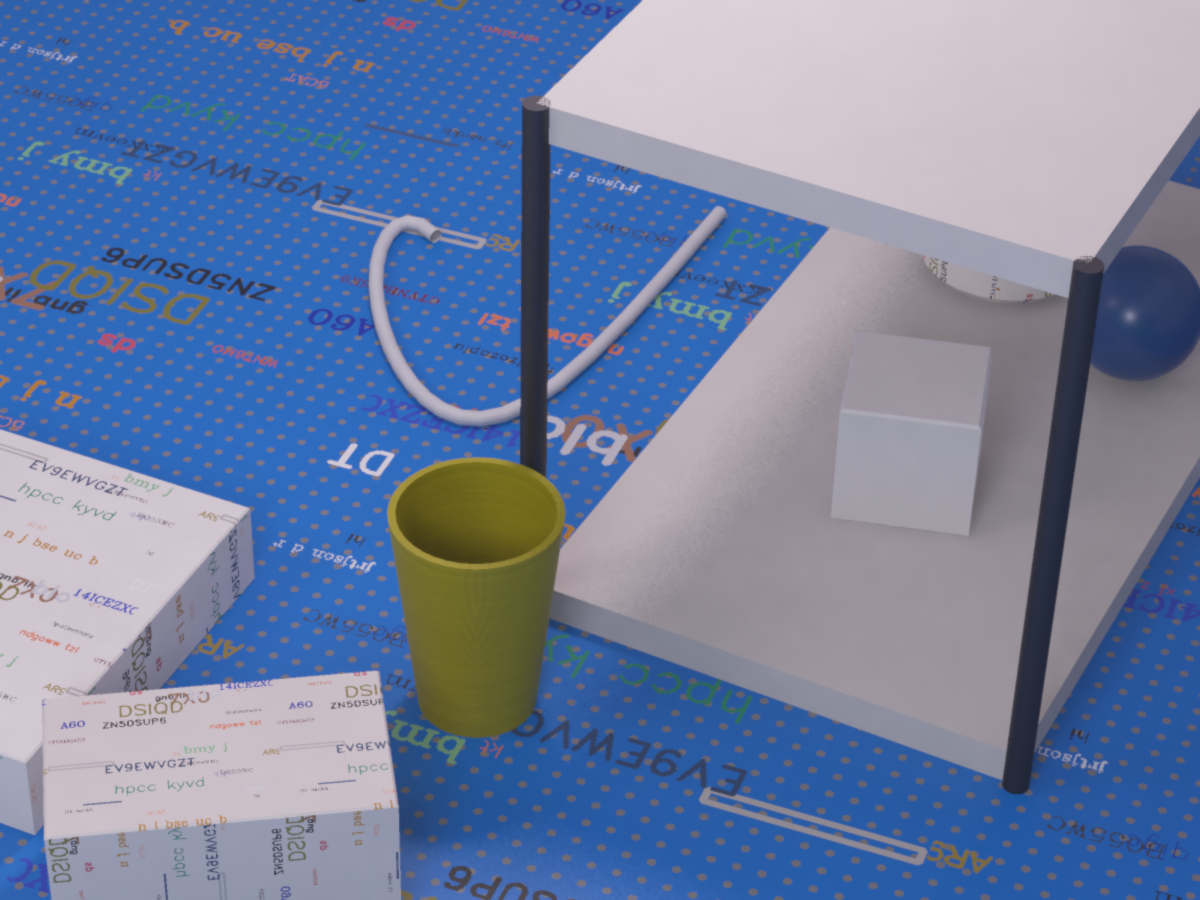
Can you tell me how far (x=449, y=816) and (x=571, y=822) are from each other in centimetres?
4.6

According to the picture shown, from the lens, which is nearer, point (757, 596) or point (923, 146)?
point (923, 146)

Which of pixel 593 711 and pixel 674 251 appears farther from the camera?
pixel 674 251

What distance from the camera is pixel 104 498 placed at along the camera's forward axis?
1.260m

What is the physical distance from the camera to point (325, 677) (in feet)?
3.713

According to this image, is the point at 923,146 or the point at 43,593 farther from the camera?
the point at 43,593

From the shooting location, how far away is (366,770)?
109.4 centimetres

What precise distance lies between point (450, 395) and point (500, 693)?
0.736ft

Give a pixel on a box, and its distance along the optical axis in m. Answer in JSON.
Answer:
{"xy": [222, 793], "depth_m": 1.083}

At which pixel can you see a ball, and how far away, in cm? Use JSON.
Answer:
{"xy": [1145, 315], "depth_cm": 133.6}

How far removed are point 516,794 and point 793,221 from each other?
0.414m

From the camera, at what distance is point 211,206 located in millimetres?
1499

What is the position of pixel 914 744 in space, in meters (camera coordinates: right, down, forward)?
(0.122, 0.114, 1.208)

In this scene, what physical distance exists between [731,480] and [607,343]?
0.124 m

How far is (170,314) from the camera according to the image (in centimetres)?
142.8

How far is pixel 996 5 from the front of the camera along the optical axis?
1184mm

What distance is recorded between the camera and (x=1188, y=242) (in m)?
1.464

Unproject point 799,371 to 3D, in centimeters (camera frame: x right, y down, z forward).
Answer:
(8.8, -3.5, 137.7)

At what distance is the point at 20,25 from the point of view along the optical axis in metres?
1.630
